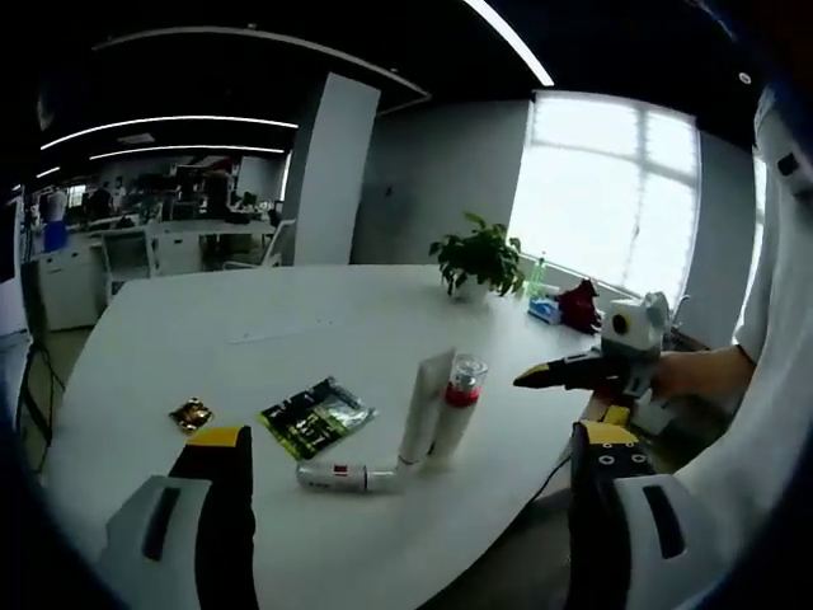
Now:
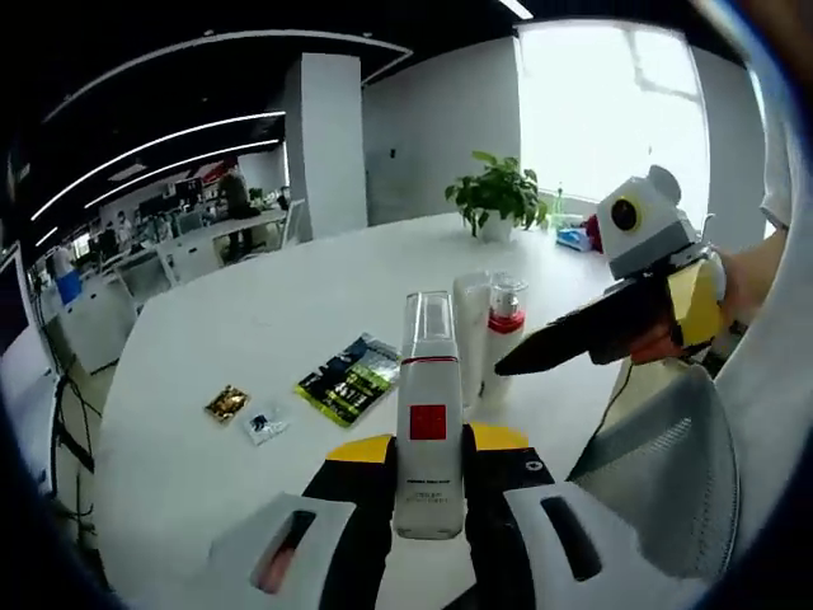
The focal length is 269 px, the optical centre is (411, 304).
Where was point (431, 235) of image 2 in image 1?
[408, 286]
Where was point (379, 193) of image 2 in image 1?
[366, 230]
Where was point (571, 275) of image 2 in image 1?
[536, 348]
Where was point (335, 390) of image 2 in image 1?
[296, 426]
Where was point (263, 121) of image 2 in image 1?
[275, 129]
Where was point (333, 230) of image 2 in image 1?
[315, 259]
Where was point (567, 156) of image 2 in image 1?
[555, 226]
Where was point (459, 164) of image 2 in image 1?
[449, 215]
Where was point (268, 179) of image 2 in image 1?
[265, 188]
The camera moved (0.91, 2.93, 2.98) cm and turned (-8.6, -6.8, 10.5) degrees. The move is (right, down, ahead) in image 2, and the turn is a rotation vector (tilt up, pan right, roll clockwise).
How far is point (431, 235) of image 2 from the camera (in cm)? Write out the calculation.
In image 1: (408, 286)
Lens distortion: small
Without the rotation = (408, 286) rotated by (8.6, 6.8, -10.5) degrees = (433, 243)
Parallax in y = 243 - 235 = 8 px, too small to triangulate
Estimated depth ≈ 110.7 cm
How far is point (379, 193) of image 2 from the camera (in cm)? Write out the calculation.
In image 1: (366, 230)
Lens distortion: small
Without the rotation = (366, 230) rotated by (8.6, 6.8, -10.5) degrees = (380, 193)
Parallax in x = 380 - 379 = 1 px, too small to triangulate
Estimated depth ≈ 365.7 cm
